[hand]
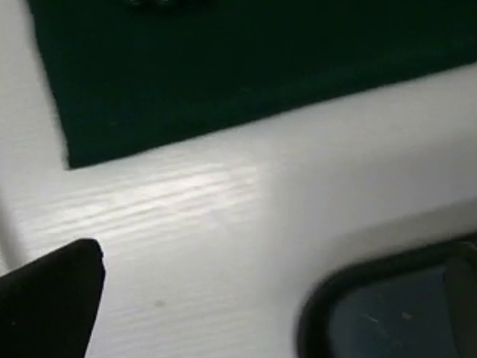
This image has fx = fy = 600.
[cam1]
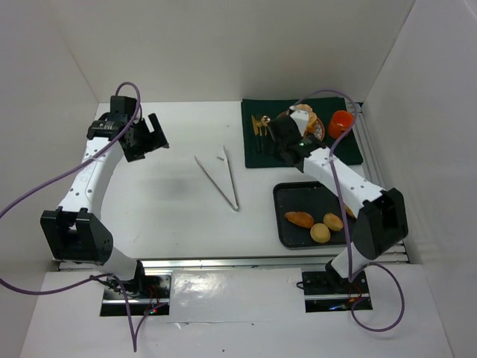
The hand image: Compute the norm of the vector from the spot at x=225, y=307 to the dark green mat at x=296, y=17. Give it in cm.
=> 15.2
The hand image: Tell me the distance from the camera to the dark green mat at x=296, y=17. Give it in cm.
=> 29.3
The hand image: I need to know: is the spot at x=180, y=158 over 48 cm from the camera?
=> No
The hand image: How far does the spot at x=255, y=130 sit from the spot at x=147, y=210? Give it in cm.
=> 7.1
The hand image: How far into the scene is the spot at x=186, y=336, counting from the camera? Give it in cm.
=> 32.0
